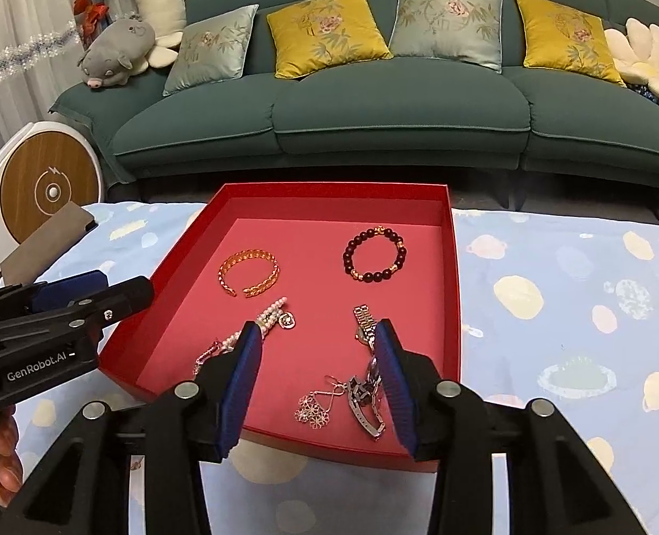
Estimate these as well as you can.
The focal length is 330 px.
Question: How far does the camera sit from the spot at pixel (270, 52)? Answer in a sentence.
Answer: The distance from the camera to the spot at pixel (270, 52) comes out to 1.102 m.

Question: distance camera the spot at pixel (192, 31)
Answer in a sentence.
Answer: The spot at pixel (192, 31) is at a depth of 1.103 m.

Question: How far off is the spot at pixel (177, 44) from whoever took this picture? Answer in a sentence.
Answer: The spot at pixel (177, 44) is at a depth of 1.165 m.

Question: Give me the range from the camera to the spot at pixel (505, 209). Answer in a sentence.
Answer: From the viewpoint of this photo, the spot at pixel (505, 209) is 0.934 m away.

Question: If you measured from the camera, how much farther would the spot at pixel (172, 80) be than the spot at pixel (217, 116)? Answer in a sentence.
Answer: The camera's distance to the spot at pixel (172, 80) is greater than its distance to the spot at pixel (217, 116) by 0.258 m.

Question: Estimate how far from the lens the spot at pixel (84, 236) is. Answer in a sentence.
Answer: Looking through the camera, the spot at pixel (84, 236) is about 0.423 m away.

